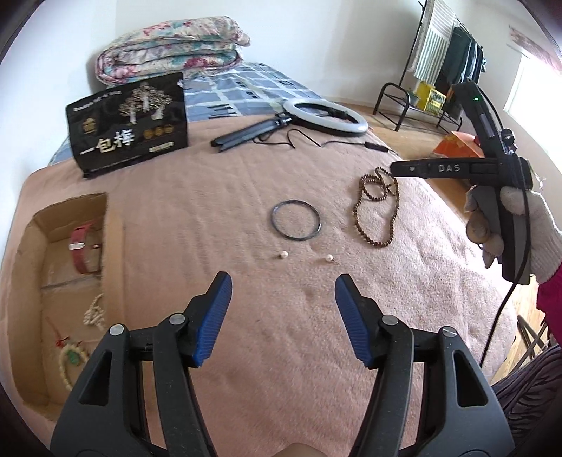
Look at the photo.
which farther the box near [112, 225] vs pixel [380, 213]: pixel [380, 213]
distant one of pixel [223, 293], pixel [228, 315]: pixel [228, 315]
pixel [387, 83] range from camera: 1.47 m
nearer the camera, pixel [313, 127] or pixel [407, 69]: pixel [313, 127]
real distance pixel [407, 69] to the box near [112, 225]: 2.11 m
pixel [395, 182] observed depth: 0.41 m
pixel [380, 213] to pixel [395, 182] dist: 0.12 m
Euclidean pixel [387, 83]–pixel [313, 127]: 1.63 m
